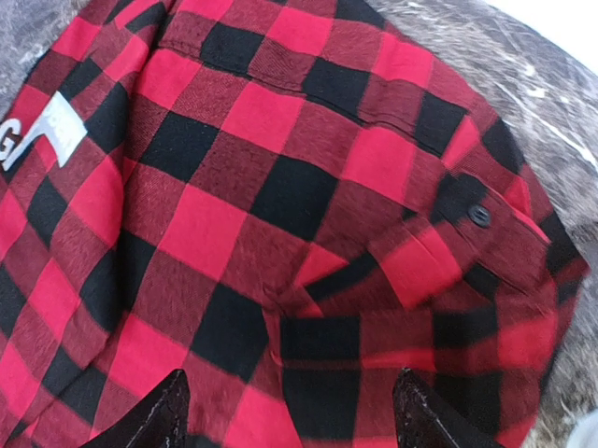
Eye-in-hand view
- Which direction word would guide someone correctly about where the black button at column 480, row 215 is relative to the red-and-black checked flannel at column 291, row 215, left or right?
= right
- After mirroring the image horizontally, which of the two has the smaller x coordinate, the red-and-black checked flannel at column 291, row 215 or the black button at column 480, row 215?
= the black button
